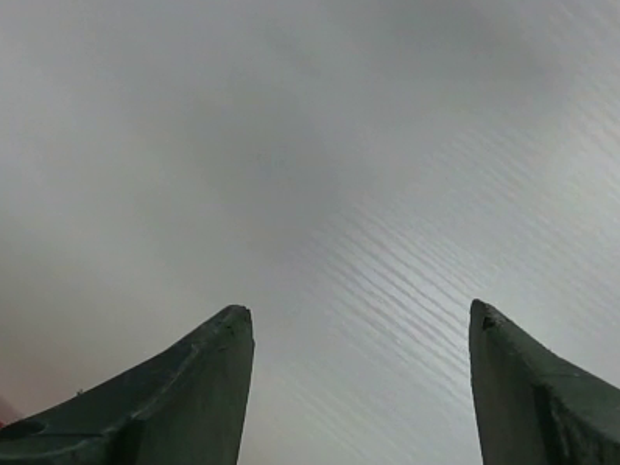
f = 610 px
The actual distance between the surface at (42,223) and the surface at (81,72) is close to 7 cm.
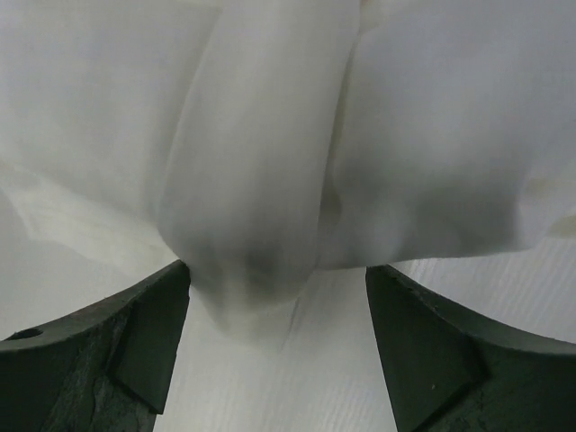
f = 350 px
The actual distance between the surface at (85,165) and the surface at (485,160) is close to 16 cm.
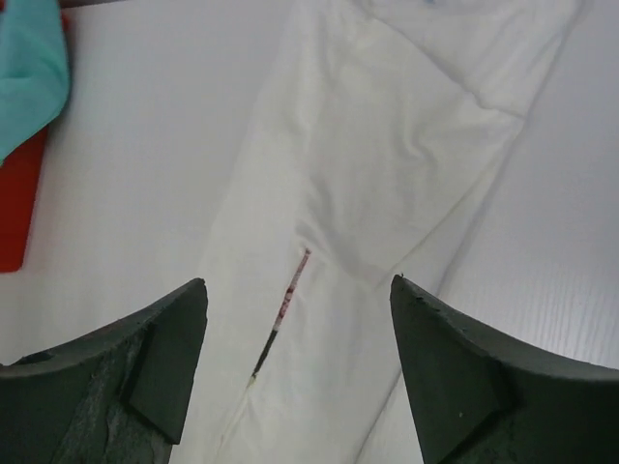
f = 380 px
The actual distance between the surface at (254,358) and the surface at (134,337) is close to 34 cm.
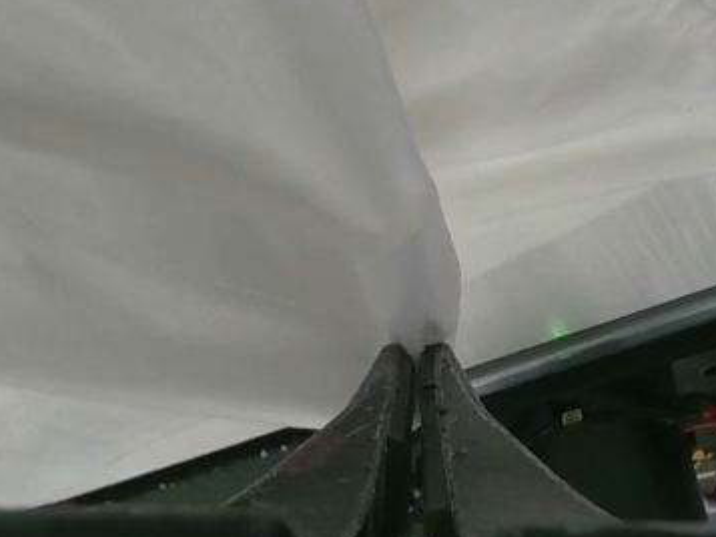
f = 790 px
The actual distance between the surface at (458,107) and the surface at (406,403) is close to 9 cm.
